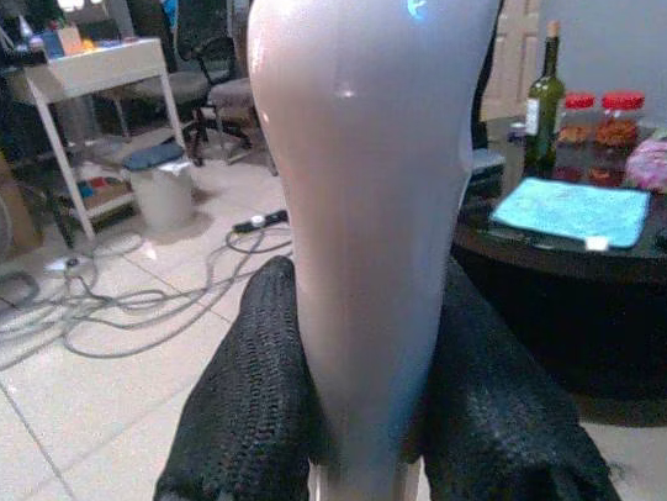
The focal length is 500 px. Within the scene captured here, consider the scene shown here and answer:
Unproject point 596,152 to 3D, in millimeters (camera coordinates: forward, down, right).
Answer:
(1120, -215, 575)

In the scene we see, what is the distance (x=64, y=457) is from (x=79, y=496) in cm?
11.3

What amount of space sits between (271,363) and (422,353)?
2.0 centimetres

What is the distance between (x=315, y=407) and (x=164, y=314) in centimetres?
143.9

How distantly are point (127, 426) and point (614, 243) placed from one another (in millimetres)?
1002

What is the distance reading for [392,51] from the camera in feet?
0.223

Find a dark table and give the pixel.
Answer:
(556,269)

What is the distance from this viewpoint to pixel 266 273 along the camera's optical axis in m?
0.080

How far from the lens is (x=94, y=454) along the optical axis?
101.4 centimetres

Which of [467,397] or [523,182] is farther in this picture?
[523,182]

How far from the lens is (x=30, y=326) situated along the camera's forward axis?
1.418 meters

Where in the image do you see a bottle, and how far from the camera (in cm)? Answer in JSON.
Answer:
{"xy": [545, 105], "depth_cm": 99.5}

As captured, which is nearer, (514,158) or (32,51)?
(514,158)

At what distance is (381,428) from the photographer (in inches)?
2.79

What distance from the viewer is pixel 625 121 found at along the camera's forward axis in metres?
1.113

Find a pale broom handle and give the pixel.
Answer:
(379,185)

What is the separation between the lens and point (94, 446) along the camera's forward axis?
1032mm

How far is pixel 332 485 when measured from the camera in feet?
0.265

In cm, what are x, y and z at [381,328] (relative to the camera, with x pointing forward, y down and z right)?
(6.2, 1.0, 0.6)
